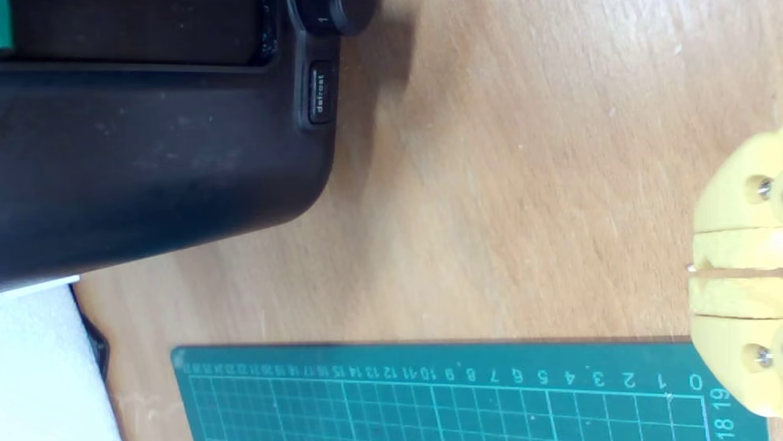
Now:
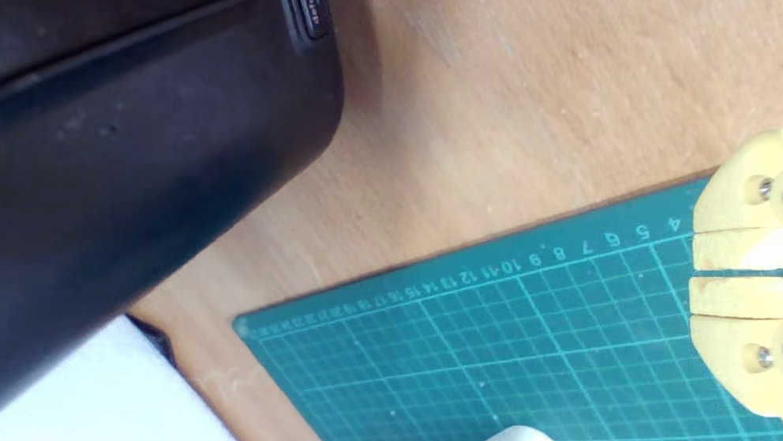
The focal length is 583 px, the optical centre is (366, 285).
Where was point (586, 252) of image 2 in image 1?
[493, 380]
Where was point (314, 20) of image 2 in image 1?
[318, 109]
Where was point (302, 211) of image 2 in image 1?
[268, 267]
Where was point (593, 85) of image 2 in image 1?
[531, 238]
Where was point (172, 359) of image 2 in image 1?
[104, 370]
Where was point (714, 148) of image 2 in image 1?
[616, 320]
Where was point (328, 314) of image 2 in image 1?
[259, 370]
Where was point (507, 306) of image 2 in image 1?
[416, 411]
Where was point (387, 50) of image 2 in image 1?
[378, 155]
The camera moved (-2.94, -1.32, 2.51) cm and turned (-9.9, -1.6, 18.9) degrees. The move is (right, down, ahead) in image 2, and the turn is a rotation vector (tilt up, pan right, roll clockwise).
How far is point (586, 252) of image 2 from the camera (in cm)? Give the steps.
Same point in image 1: (493, 380)
Lens distortion: small
Corrected for the turn = (493, 380) rotated by (9.9, 1.6, -18.9) degrees = (517, 232)
Parallax in x = 517 − 586 = -69 px
Pixels from centre = 517 − 366 = 151 px
Depth = (focal length × move right − pixels from centre × move ahead) ÷ parallax = (583 × (-2.94) − 151 × 2.51) ÷ (-69) = (-1714.02 − 379.01) ÷ (-69) = -2093.03 ÷ (-69) = 30.3 cm
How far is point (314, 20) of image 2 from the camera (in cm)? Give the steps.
Same point in image 1: (318, 109)
Lens distortion: small
Corrected for the turn = (318, 109) rotated by (9.9, 1.6, -18.9) degrees = (256, 19)
Parallax in x = 256 − 314 = -58 px
Pixels from centre = 256 − 366 = -110 px
Depth = (focal length × move right − pixels from centre × move ahead) ÷ parallax = (583 × (-2.94) − (-110) × 2.51) ÷ (-58) = (-1714.02 − (-276.1)) ÷ (-58) = -1437.92 ÷ (-58) = 24.8 cm
